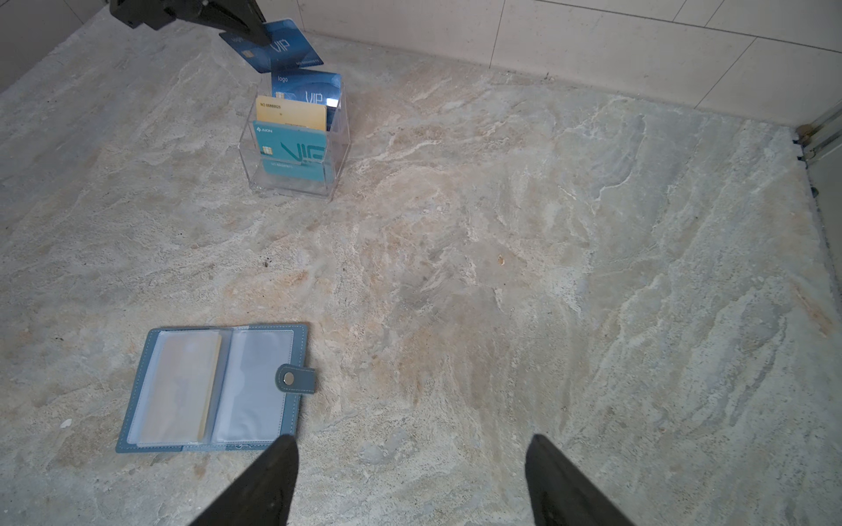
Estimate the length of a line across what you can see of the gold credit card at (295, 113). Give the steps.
True size ≈ 8.5 cm
Opposite edges: (256, 107), (326, 118)
Size in pixels = √((326 - 256)² + (118 - 107)²) = 71 px
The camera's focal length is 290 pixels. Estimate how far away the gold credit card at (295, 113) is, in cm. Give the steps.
Distance = focal length × true size / size in pixels = 290 × 8.5 / 71 = 34.7 cm
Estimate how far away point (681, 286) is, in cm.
31.9
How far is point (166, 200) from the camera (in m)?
0.369
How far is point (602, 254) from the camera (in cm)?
33.4
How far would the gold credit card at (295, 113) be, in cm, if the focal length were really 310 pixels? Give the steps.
Distance = focal length × true size / size in pixels = 310 × 8.5 / 71 = 37.1 cm
